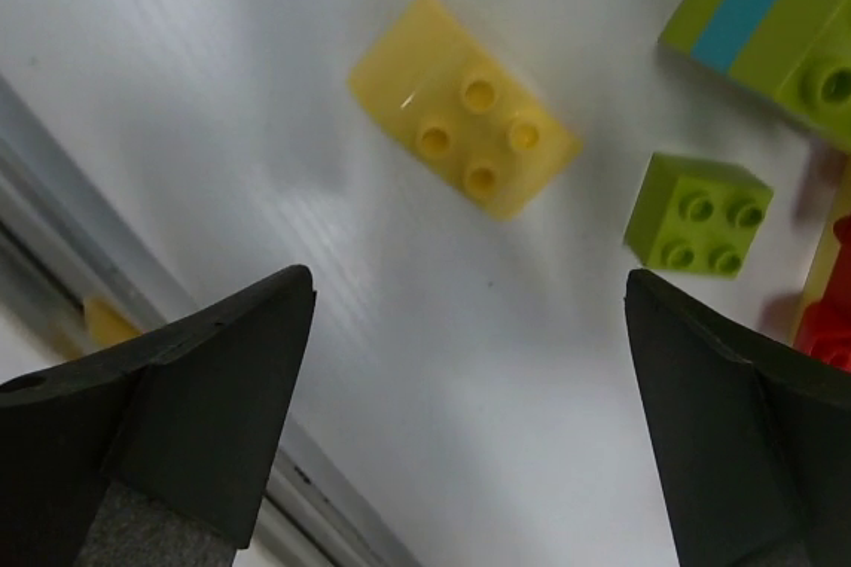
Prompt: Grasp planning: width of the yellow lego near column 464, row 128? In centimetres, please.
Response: Close to 3.1 cm.

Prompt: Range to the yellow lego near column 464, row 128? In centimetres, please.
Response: Depth: 14.7 cm.

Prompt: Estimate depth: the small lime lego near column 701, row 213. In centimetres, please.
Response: Maybe 17.1 cm.

